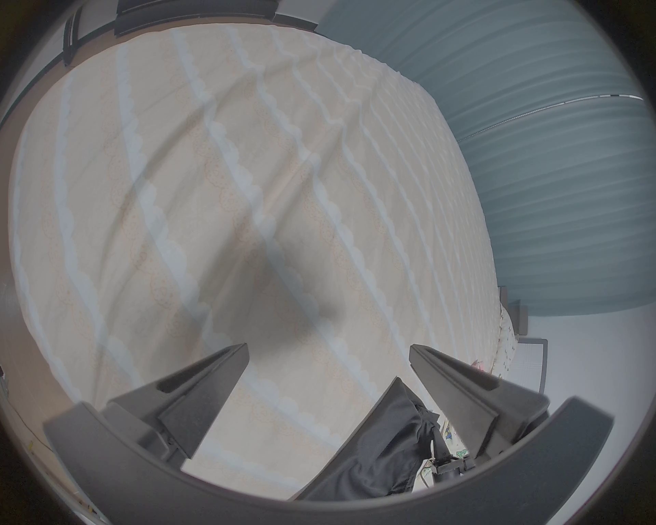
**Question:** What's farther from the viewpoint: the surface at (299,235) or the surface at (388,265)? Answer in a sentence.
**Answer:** The surface at (388,265) is the more distant one.

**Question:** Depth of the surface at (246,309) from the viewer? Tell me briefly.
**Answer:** Roughly 123 millimeters from the viewpoint.

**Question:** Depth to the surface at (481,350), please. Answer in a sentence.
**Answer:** The camera is 560 millimeters from the surface at (481,350).

